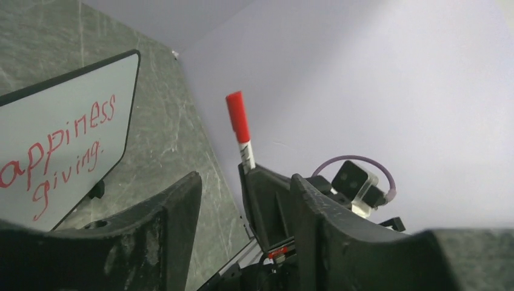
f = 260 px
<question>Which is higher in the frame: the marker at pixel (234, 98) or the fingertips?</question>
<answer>the marker at pixel (234, 98)</answer>
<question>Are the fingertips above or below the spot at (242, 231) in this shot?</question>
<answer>above</answer>
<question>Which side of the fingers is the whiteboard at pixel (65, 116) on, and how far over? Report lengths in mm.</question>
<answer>195 mm left</answer>
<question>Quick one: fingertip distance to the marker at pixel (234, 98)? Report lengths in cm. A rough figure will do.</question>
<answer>6 cm</answer>
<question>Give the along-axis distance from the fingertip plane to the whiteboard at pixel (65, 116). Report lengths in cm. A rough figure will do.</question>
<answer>11 cm</answer>
